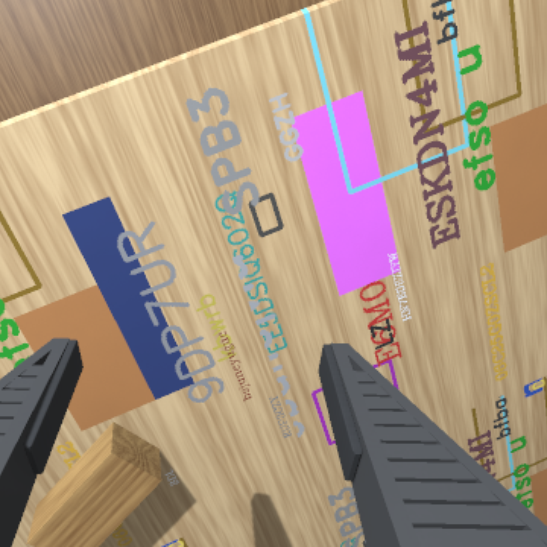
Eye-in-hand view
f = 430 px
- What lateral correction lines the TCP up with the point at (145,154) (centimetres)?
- Left 2.7cm.
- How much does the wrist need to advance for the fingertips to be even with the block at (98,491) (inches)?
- Approx. 1.1in.
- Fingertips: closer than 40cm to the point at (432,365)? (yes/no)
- Yes.
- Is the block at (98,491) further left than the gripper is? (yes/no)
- Yes.
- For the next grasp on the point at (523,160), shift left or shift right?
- Right.
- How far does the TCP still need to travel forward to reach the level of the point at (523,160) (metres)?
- Approx. 0.122m.
